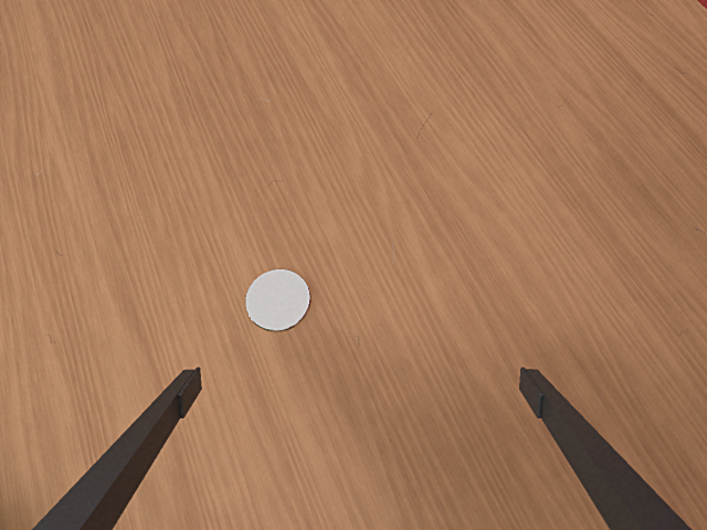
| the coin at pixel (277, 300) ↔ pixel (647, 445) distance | 12.4 centimetres |
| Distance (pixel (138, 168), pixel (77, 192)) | 2.5 centimetres |
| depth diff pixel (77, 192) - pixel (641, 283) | 2.8 centimetres |
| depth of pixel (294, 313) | 18.0 centimetres |
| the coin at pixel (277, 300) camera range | 18.2 centimetres |
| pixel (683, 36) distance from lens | 22.3 centimetres |
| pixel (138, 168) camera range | 21.1 centimetres |
